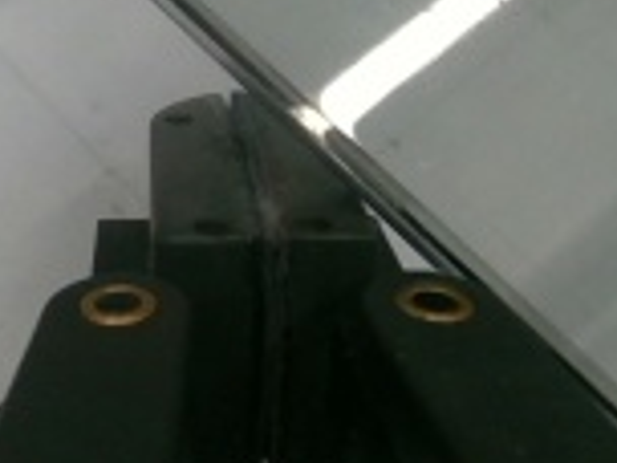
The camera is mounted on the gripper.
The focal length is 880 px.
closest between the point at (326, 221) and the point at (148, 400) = the point at (148, 400)
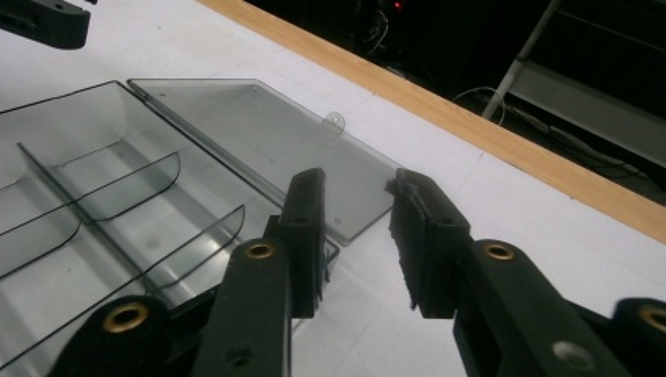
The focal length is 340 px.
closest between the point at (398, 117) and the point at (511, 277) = the point at (511, 277)
